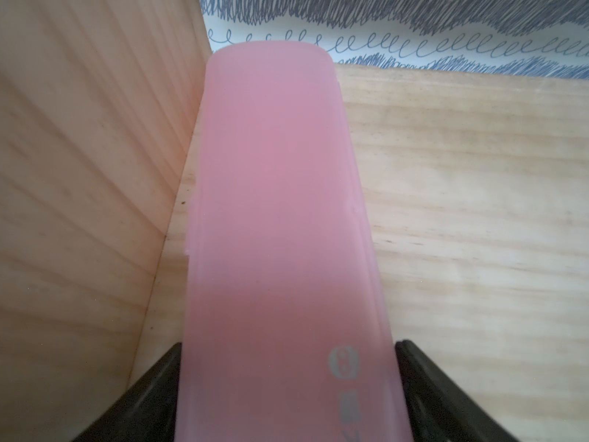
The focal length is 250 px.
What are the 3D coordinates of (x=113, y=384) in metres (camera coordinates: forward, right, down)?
(0.087, -0.063, 0.053)

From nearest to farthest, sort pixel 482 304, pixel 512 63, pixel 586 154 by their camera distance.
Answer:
pixel 482 304, pixel 586 154, pixel 512 63

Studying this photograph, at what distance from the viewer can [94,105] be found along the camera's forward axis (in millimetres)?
70

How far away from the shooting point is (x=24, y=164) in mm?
53

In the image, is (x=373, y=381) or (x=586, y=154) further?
(x=586, y=154)

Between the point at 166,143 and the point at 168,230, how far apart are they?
37mm

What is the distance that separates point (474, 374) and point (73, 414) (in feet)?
0.456

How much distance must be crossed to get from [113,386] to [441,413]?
0.105 meters

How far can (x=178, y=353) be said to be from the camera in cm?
8.8

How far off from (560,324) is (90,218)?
18.5 centimetres

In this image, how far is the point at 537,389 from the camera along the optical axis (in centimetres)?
10.1

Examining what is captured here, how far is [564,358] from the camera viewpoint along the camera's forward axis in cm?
10.5

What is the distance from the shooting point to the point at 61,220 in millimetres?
63

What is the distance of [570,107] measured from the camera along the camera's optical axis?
0.159m

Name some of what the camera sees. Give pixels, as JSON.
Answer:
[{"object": "pink case", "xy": [276, 191]}]

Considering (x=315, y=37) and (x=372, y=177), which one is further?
(x=315, y=37)

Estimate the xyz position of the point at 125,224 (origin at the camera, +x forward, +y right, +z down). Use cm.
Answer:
(8.7, -6.0, 0.1)

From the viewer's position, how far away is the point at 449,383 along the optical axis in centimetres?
7.4
